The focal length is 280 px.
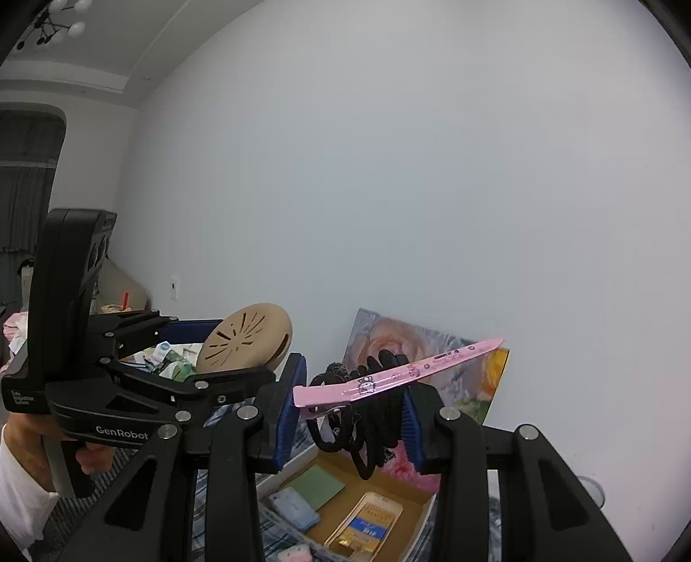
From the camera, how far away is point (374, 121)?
0.535 meters

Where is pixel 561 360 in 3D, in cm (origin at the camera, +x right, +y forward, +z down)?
(36.6, 34.4, 13.0)

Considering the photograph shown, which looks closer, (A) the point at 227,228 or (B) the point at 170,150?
(A) the point at 227,228

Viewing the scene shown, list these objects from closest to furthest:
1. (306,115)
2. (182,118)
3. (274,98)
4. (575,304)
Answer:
(575,304), (306,115), (274,98), (182,118)

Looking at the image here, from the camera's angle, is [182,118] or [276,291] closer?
[276,291]

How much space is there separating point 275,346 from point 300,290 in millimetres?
472

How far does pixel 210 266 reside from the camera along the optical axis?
826 mm

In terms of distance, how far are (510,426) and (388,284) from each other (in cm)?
36.5

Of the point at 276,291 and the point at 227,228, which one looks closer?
the point at 276,291

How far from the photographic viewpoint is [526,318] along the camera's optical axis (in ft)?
1.256

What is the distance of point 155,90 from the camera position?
143.7cm

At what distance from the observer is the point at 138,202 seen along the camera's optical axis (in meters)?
1.323

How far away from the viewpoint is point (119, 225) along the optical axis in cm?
157.3

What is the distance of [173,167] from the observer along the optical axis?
1040 millimetres

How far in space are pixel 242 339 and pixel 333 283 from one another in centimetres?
41.1

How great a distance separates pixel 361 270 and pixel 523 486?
51.1cm

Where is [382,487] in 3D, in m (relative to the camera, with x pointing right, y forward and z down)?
(0.064, 0.375, 0.356)

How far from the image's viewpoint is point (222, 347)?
175 mm

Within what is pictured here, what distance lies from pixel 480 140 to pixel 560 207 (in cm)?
19.2

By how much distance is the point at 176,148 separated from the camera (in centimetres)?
104.0

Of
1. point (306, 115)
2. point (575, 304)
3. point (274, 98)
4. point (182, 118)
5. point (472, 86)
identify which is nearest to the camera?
point (575, 304)

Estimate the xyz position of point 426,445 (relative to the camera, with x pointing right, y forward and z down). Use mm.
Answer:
(23, 65, 46)

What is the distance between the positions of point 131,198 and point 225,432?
210.8 cm
